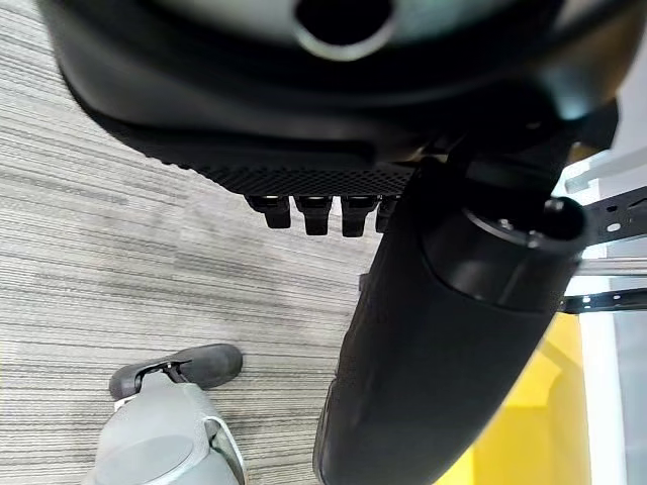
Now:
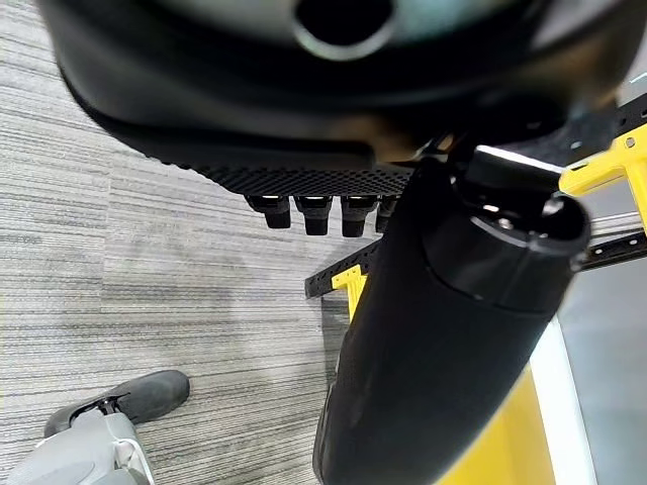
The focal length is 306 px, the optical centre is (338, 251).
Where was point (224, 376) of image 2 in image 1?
[274, 358]
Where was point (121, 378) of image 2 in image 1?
[182, 344]
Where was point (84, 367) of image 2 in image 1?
[151, 328]
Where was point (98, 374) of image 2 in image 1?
[162, 337]
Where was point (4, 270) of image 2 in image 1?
[91, 226]
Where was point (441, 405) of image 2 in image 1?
on the gripper
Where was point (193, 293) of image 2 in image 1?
[255, 273]
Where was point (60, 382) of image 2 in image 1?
[127, 340]
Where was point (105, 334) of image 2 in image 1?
[173, 300]
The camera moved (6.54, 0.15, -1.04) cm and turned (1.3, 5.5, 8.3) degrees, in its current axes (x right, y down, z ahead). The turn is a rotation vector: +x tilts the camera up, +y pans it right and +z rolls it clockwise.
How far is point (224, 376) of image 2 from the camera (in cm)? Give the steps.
In image 1: (274, 358)
Lens distortion: small
Corrected for the turn = (274, 358) rotated by (-1.3, -5.5, -8.3) degrees = (259, 379)
Shift in x = 259 - 224 = 35 px
Pixels from centre = 259 - 338 = -79 px
Depth = (focal length * move right - pixels from centre * move ahead) / shift = (306 * 6.54 - (-79) * (-1.04)) / 35 = (2001.24 - 82.16) / 35 = 1919.08 / 35 = 54.8 cm
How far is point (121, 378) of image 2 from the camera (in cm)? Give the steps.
In image 1: (182, 344)
Lens distortion: small
Corrected for the turn = (182, 344) rotated by (-1.3, -5.5, -8.3) degrees = (159, 382)
Shift in x = 159 - 121 = 38 px
Pixels from centre = 159 - 338 = -179 px
Depth = (focal length * move right - pixels from centre * move ahead) / shift = (306 * 6.54 - (-179) * (-1.04)) / 38 = (2001.24 - 186.16) / 38 = 1815.08 / 38 = 47.8 cm
